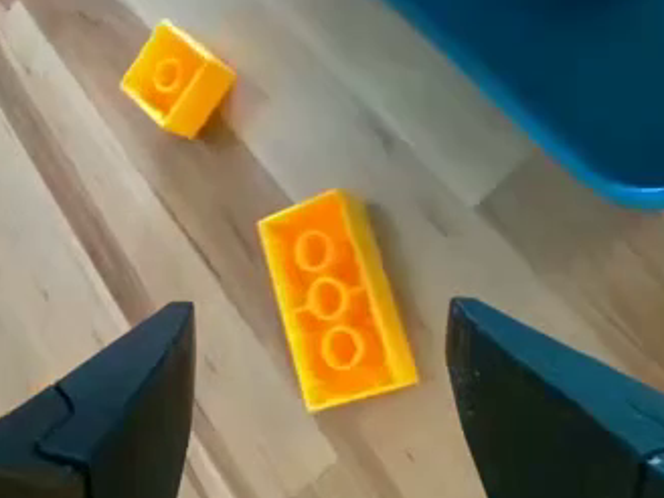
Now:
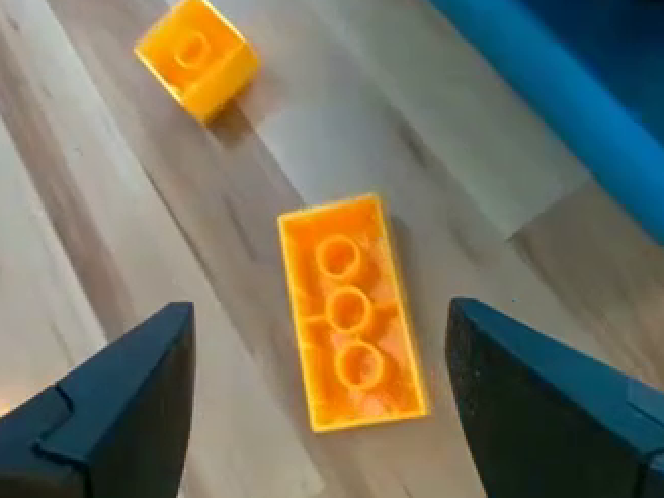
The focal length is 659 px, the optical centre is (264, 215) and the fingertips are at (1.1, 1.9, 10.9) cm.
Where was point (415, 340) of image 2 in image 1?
[396, 319]
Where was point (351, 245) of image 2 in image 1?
[324, 239]
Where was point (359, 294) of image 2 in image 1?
[334, 283]
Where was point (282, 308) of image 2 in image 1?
[273, 302]
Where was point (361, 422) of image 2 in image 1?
[349, 398]
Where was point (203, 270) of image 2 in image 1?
[212, 273]
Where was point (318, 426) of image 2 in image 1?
[312, 406]
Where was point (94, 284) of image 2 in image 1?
[124, 297]
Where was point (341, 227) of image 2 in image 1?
[312, 223]
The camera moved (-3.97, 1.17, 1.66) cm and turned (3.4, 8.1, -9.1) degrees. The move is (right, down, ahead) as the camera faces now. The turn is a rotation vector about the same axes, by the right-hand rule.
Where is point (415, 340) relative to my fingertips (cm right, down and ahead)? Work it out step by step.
In image 1: (396, 319)
Lens distortion: small
With the camera's turn undone = (396, 319) rotated by (-3.4, -8.1, 9.1) degrees = (281, 370)
Shift in x = 281 − 415 = -134 px
Pixels from centre = 281 − 264 = 17 px
Depth = (focal length × move right − pixels from centre × move ahead) / shift = (659 × (-3.97) − 17 × 1.66) / (-134) = (-2616.23 − 28.22) / (-134) = -2644.45 / (-134) = 19.7 cm
Right of the camera = (x − centre x) × depth / focal length = (415 − 264) × 19.7 / 659 = 4.5 cm
Down from the camera = (y − centre y) × depth / focal length = (340 − 215) × 19.7 / 659 = 3.7 cm
Offset = (right, down, depth) − fingertips = (4.5, 3.7, 19.7) − (1.1, 1.9, 10.9) = (3.4, 1.8, 8.8) cm
Is that point where the fingertips would close? no
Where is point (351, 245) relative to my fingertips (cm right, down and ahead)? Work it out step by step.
In image 1: (324, 239)
Lens distortion: small
With the camera's turn undone = (324, 239) rotated by (-3.4, -8.1, 9.1) degrees = (223, 280)
Shift in x = 223 − 351 = -128 px
Pixels from centre = 223 − 264 = -41 px
Depth = (focal length × move right − pixels from centre × move ahead) / shift = (659 × (-3.97) − (-41) × 1.66) / (-128) = (-2616.23 − (-68.06)) / (-128) = -2548.17 / (-128) = 19.9 cm
Right of the camera = (x − centre x) × depth / focal length = (351 − 264) × 19.9 / 659 = 2.6 cm
Down from the camera = (y − centre y) × depth / focal length = (245 − 215) × 19.9 / 659 = 0.9 cm
Offset = (right, down, depth) − fingertips = (2.6, 0.9, 19.9) − (1.1, 1.9, 10.9) = (1.5, -1.0, 9.0) cm
Is that point where the fingertips would close? no
